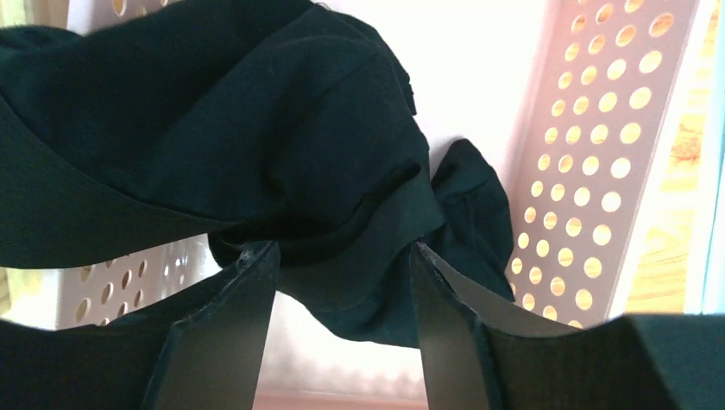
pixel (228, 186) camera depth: 13 centimetres
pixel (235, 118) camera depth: 12 centimetres
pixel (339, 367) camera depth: 22 centimetres
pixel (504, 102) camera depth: 22 centimetres
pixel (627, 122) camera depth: 16 centimetres
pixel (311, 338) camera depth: 22 centimetres
